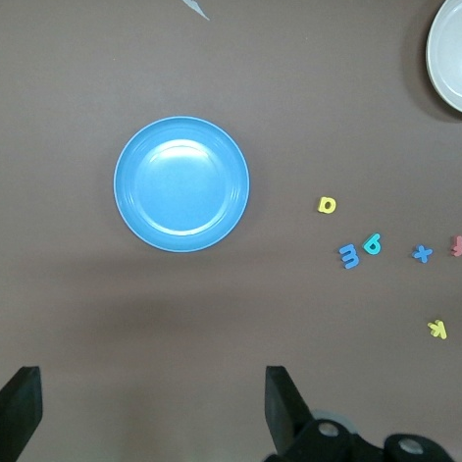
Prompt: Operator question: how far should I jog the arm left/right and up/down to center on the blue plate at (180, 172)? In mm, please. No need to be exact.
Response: Right: 13 mm and up: 114 mm.

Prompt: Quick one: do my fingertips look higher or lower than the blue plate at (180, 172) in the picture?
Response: Lower.

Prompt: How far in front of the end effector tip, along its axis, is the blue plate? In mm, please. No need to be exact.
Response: 415 mm.

